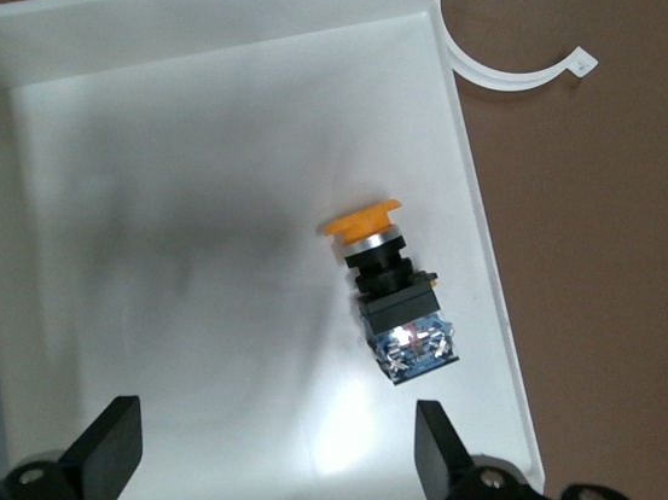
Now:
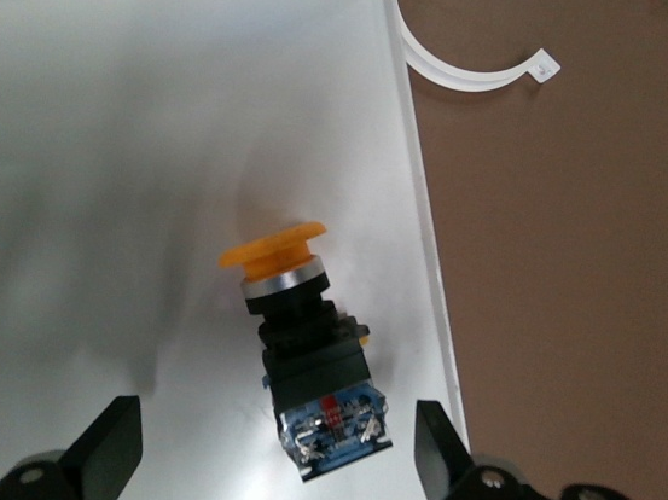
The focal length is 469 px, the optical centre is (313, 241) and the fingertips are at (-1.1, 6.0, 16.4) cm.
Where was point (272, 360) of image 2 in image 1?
[366, 299]
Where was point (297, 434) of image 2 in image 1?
[388, 351]
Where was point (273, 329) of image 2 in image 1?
[366, 277]
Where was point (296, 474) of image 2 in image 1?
[389, 379]
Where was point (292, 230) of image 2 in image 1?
[376, 205]
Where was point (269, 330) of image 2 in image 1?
[363, 278]
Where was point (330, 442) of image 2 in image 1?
[412, 356]
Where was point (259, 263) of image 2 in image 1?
[352, 230]
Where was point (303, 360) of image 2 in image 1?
[389, 299]
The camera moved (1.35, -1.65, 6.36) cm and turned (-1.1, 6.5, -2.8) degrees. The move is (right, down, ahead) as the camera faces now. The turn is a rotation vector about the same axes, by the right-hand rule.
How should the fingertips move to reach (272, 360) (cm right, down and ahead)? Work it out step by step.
In image 1: (366, 299)
Lens distortion: small
With the camera's turn undone = (366, 299) rotated by (1.1, -6.5, 2.8) degrees = (310, 291)
Parallax in y = 291 − 360 = -69 px
Pixels from centre = 291 − 241 = 50 px
Depth = (focal length × move down − pixels from centre × move ahead) ÷ parallax = (469 × (-1.65) − 50 × 6.36) ÷ (-69) = (-773.85 − 318) ÷ (-69) = -1091.85 ÷ (-69) = 15.8 cm
Right of the camera = (x − centre x) × depth ÷ focal length = (272 − 313) × 15.8 ÷ 469 = -1.4 cm
Down from the camera = (y − centre y) × depth ÷ focal length = (360 − 241) × 15.8 ÷ 469 = 4.0 cm
From the fingertips = (right, down, depth) − fingertips = (-1.4, 4.0, 15.8) − (-1.1, 6.0, 16.4) = (-0.3, -2.0, -0.6) cm
Between the fingers? no
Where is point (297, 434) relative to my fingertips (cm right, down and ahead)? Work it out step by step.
In image 1: (388, 351)
Lens distortion: small
With the camera's turn undone = (388, 351) rotated by (1.1, -6.5, 2.8) degrees = (329, 343)
Parallax in y = 343 − 434 = -91 px
Pixels from centre = 343 − 241 = 102 px
Depth = (focal length × move down − pixels from centre × move ahead) ÷ parallax = (469 × (-1.65) − 102 × 6.36) ÷ (-91) = (-773.85 − 648.72) ÷ (-91) = -1422.57 ÷ (-91) = 15.6 cm
Right of the camera = (x − centre x) × depth ÷ focal length = (297 − 313) × 15.6 ÷ 469 = -0.5 cm
Down from the camera = (y − centre y) × depth ÷ focal length = (434 − 241) × 15.6 ÷ 469 = 6.4 cm
From the fingertips = (right, down, depth) − fingertips = (-0.5, 6.4, 15.6) − (-1.1, 6.0, 16.4) = (0.6, 0.4, -0.8) cm
Between the fingers? yes
